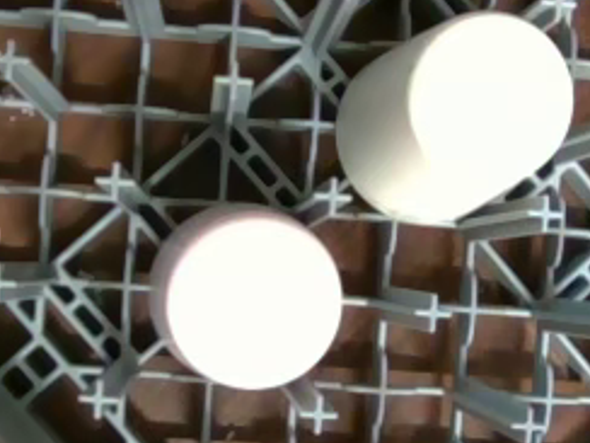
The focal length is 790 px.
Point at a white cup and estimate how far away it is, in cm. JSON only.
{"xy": [455, 107], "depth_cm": 25.8}
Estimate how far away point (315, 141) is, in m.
0.34
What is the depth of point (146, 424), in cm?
35.3
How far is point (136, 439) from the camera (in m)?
0.35
